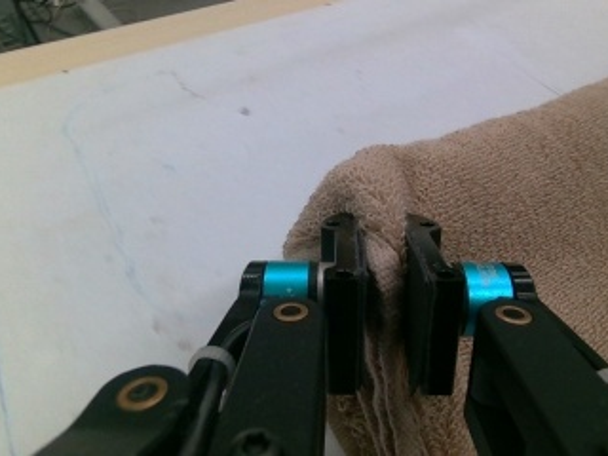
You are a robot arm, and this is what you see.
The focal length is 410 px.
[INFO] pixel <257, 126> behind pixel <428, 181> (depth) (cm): 10.0
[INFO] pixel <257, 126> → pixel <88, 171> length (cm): 9.1
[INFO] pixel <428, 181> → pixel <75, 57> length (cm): 25.8
